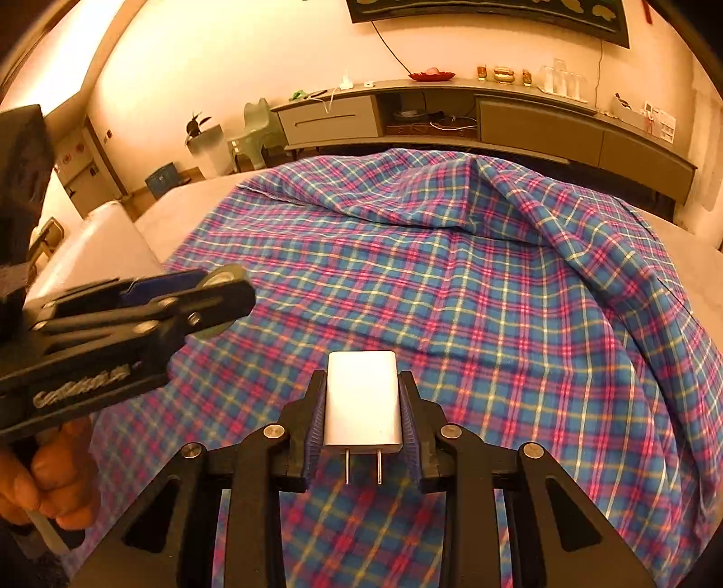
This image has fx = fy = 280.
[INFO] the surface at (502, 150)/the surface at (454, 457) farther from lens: The surface at (502, 150)
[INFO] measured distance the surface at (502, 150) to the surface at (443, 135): 288 millimetres
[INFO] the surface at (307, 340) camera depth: 176 millimetres
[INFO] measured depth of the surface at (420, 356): 153 millimetres
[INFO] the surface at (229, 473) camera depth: 62 millimetres
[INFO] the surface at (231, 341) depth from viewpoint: 191 millimetres
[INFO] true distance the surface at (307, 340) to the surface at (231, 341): 64 millimetres
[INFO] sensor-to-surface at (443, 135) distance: 1085 millimetres
